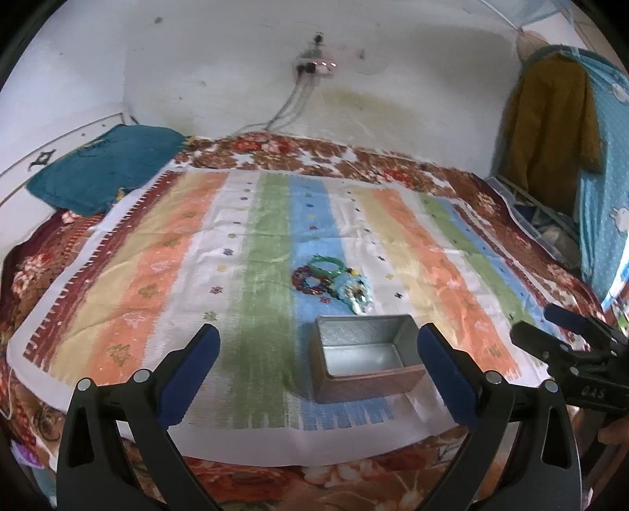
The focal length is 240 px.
Tell me how far into the scene point (x=206, y=446) sits, measured from the camera.
A. 10 cm B. 18 cm C. 5 cm
Answer: B
How far does the camera sit from point (x=274, y=333)?
A. 95 cm B. 159 cm C. 57 cm D. 34 cm
Answer: D
From where the camera sits, does point (x=397, y=181) lie nearer than point (x=267, y=178)?
A. No B. Yes
Answer: A
As seen in the photo, which lies farther from the camera: point (x=371, y=207) or point (x=219, y=416)?
A. point (x=371, y=207) B. point (x=219, y=416)
Answer: A
How far does point (x=348, y=75) lie from the point of view of this shot?
A. 30 cm B. 85 cm C. 51 cm
Answer: B
